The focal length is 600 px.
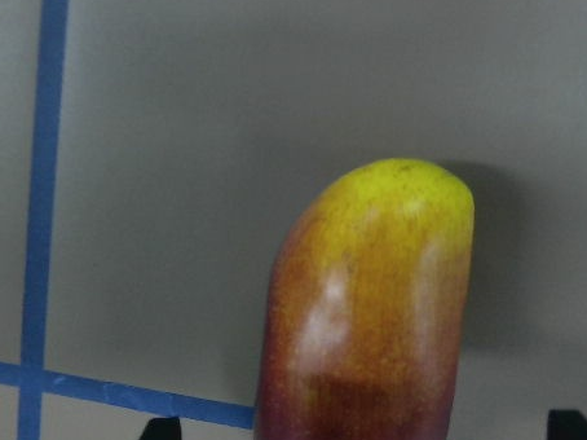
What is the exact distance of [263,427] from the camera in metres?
0.188

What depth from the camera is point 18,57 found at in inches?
8.58

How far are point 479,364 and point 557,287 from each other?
3.9 cm

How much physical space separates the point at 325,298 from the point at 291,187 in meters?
0.058

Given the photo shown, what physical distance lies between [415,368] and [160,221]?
0.108 m

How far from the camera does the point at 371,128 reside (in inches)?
8.14

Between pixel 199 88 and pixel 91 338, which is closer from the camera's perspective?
pixel 199 88

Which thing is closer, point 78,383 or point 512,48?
point 512,48

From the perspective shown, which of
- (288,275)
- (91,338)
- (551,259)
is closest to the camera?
(288,275)

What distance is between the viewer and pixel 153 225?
8.82 inches

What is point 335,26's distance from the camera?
20.2cm

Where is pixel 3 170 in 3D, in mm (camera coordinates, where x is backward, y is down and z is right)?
(-227, -19, -108)

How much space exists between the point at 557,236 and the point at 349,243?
0.279 feet

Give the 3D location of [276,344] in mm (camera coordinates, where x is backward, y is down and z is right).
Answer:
(-180, 37, -5)

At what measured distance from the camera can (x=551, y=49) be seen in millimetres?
194

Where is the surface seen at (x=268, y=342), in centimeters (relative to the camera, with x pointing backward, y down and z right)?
(-18.4, 3.7, -0.8)

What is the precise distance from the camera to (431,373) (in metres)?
0.172

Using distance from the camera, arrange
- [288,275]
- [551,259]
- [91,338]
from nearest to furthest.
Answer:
[288,275] < [551,259] < [91,338]

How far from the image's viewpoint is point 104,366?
0.781 ft

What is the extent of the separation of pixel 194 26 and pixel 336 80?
0.173 ft

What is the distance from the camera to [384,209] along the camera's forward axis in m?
0.168

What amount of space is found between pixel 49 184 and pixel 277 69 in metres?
0.095

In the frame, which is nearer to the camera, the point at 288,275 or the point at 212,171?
the point at 288,275
